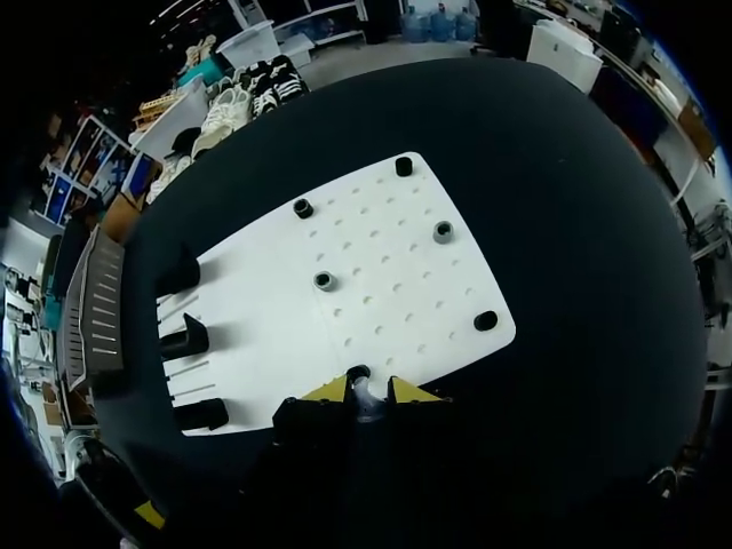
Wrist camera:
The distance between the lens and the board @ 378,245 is 6.1 in.
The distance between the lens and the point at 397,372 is 5.4 in.
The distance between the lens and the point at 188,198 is 9.0 in.
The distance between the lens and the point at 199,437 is 6.0 in.
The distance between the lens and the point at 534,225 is 5.8 in.
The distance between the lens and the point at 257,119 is 9.5 in.
